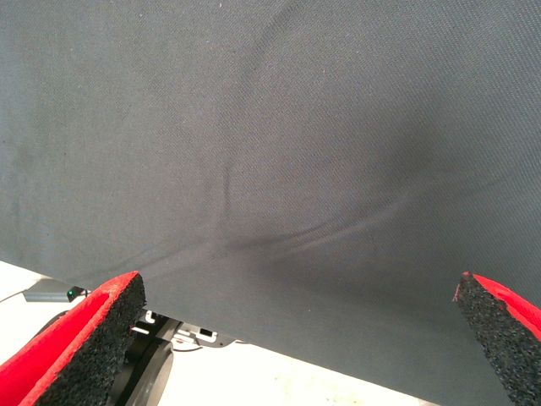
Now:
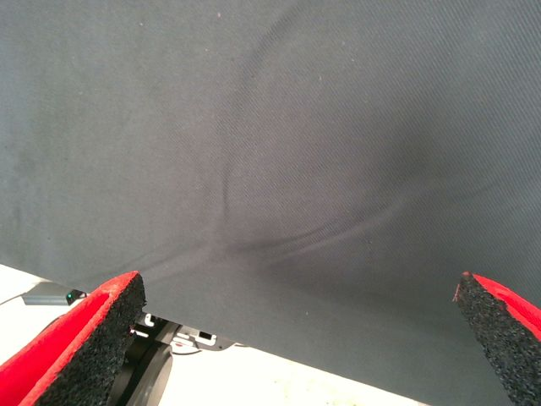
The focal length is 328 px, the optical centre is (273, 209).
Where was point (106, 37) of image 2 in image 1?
[104, 29]
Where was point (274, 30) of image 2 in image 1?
[276, 21]
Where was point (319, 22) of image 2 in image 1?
[322, 12]
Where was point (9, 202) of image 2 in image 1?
[8, 198]
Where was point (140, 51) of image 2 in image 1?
[140, 42]
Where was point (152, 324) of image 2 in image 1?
[153, 321]
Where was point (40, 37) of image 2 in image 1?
[37, 29]
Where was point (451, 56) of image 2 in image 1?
[458, 47]
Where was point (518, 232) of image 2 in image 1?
[525, 228]
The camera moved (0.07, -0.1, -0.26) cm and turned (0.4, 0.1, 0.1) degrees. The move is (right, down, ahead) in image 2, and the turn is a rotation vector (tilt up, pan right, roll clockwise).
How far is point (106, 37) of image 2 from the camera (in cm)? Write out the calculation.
Same point in image 1: (104, 29)
Lens distortion: small
With the camera's turn undone = (104, 29) rotated by (-0.4, -0.1, -0.1) degrees = (104, 32)
Parallax in y = 32 - 37 = -5 px, too small to triangulate
Depth by eye ≈ 14.1 cm
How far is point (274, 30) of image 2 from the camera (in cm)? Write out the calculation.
Same point in image 1: (276, 21)
Lens distortion: small
With the camera's turn undone = (276, 21) rotated by (-0.4, -0.1, -0.1) degrees = (275, 24)
Parallax in y = 24 - 30 = -6 px, too small to triangulate
Depth by eye ≈ 13.2 cm
